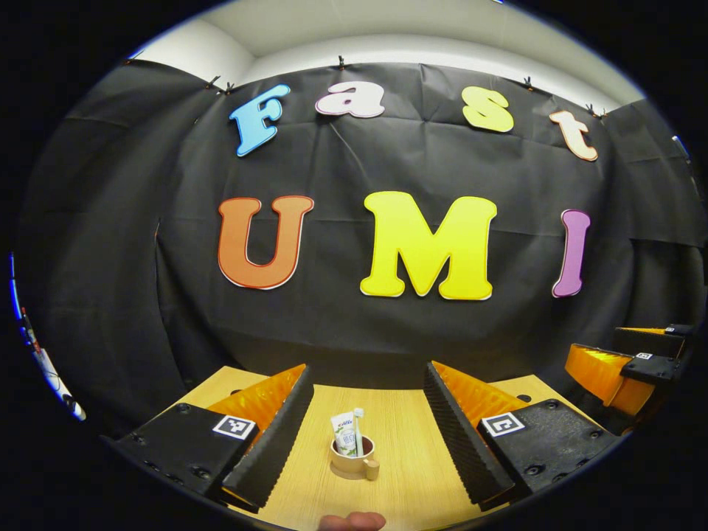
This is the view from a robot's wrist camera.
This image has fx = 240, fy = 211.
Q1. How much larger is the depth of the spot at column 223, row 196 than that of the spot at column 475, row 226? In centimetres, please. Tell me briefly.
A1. 8.9 centimetres.

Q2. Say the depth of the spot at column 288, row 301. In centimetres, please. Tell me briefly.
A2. The depth is 59.0 centimetres.

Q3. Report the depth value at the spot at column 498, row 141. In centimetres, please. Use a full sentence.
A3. The camera is 52.3 centimetres from the spot at column 498, row 141.

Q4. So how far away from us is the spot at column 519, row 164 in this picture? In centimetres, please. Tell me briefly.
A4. That's 51.0 centimetres.

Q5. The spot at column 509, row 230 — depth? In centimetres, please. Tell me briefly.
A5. 51.5 centimetres, roughly.

